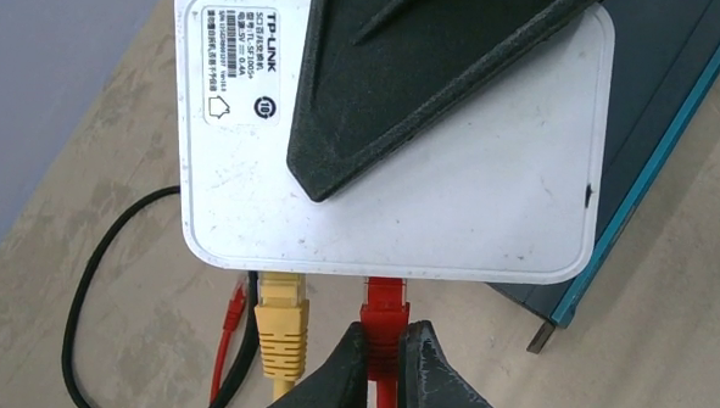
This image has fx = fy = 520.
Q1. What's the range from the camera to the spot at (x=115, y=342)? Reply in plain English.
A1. The depth at the spot at (x=115, y=342) is 450 mm.

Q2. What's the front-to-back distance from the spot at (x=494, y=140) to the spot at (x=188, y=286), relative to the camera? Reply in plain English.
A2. The offset in depth of the spot at (x=188, y=286) relative to the spot at (x=494, y=140) is 312 mm.

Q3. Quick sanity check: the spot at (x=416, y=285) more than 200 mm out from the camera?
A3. yes

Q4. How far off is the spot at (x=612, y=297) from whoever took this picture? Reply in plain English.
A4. The range from the camera to the spot at (x=612, y=297) is 288 mm.

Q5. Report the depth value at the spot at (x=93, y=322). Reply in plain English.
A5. Looking through the camera, the spot at (x=93, y=322) is about 469 mm away.

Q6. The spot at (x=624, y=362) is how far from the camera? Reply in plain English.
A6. The distance between the lens and the spot at (x=624, y=362) is 274 mm.

